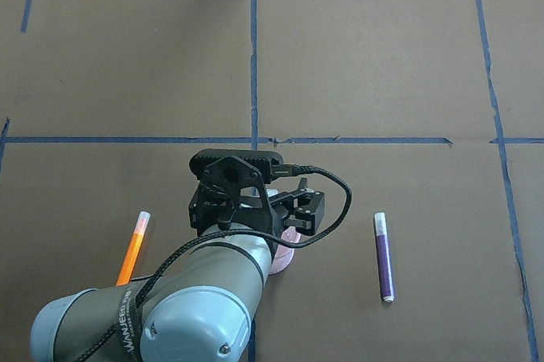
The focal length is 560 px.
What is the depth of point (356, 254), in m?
0.830
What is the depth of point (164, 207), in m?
0.857
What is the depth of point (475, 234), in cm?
84.7
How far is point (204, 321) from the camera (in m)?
0.397
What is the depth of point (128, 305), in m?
0.444
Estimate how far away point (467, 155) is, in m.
0.893
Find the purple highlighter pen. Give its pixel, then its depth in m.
(380, 219), 0.852 m
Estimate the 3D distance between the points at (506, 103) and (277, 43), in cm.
39.7
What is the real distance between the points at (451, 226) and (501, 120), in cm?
21.0
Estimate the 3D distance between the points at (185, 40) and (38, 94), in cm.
26.2
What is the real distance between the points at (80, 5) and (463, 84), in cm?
67.8
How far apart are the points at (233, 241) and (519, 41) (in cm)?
74.6
